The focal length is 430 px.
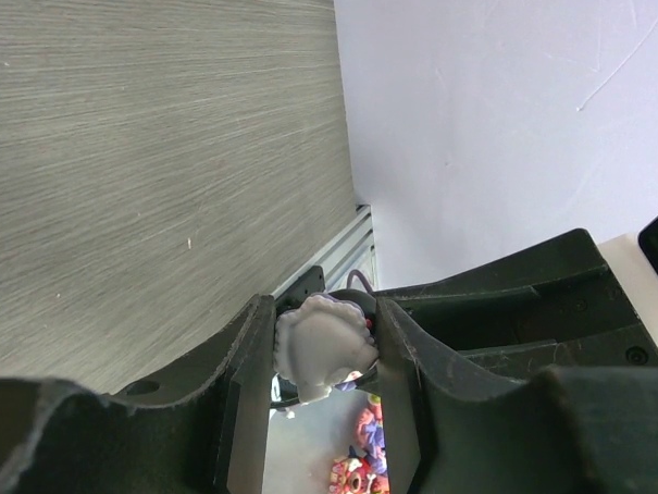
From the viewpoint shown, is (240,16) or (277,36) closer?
(240,16)

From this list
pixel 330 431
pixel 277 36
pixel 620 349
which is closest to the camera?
pixel 620 349

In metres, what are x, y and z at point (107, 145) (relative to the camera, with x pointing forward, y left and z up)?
(0.275, 0.143, 0.065)

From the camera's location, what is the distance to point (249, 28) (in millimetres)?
404

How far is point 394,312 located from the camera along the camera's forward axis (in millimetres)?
119

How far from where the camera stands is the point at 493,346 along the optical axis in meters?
0.207

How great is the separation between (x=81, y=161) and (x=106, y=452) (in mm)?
266

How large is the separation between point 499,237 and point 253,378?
0.625 m

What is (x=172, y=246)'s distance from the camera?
12.95 inches

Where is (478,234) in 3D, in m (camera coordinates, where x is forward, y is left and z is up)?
(0.661, -0.232, 0.019)

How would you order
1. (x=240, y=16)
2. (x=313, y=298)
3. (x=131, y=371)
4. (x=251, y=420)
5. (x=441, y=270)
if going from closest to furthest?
(x=251, y=420), (x=313, y=298), (x=131, y=371), (x=240, y=16), (x=441, y=270)

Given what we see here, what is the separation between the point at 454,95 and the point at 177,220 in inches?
16.93

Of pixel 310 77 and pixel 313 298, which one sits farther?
pixel 310 77

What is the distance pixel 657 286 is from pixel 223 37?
361 mm

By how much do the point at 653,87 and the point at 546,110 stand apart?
115 millimetres

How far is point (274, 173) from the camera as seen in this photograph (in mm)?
456

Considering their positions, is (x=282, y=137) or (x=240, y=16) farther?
(x=282, y=137)

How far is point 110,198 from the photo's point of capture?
10.97 inches

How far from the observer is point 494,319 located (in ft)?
0.679

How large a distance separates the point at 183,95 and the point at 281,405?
0.334 metres

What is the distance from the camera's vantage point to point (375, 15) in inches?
22.88

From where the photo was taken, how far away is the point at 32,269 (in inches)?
9.28

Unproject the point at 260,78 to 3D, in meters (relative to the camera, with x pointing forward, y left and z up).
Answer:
(0.424, 0.068, 0.166)
